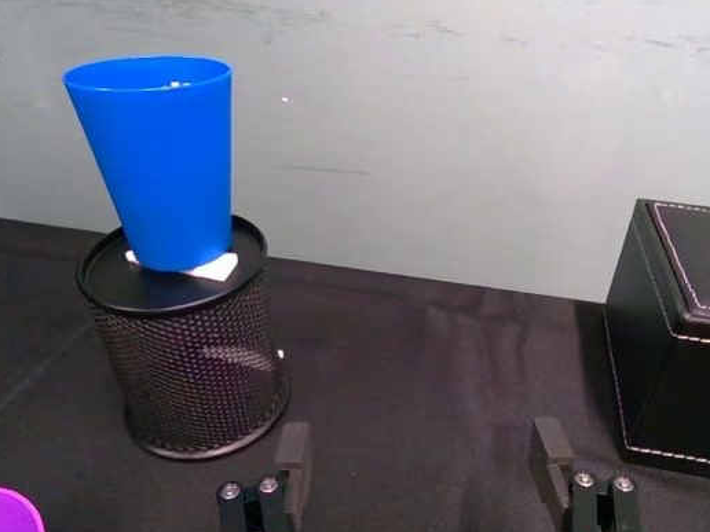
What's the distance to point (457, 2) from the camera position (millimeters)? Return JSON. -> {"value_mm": 576}
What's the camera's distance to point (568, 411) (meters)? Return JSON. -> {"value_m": 0.303}
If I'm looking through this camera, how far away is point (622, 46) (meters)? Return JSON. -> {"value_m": 0.561}
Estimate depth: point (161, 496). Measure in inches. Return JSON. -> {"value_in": 10.2}
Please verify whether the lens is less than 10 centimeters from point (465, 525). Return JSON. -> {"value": false}
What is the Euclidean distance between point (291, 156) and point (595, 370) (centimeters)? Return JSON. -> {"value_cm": 50.1}
